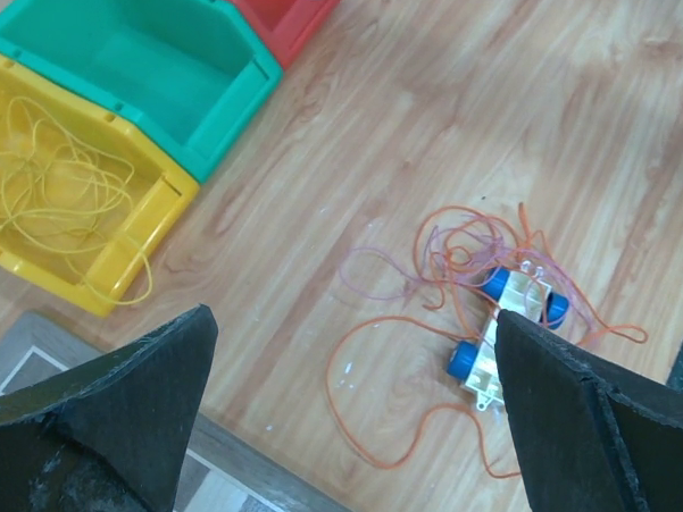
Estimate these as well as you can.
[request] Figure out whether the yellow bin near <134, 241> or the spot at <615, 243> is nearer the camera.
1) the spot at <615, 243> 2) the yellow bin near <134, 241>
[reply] 2)
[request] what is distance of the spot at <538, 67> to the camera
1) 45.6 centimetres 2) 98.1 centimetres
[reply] 1)
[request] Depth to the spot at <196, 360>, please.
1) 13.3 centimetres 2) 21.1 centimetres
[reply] 1)
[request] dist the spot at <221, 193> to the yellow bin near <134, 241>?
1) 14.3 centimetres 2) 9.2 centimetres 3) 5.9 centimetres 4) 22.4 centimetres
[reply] 2)
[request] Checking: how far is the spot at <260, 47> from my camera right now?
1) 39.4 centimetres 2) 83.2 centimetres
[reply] 1)
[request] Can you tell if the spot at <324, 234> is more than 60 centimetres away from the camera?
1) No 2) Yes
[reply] 1)
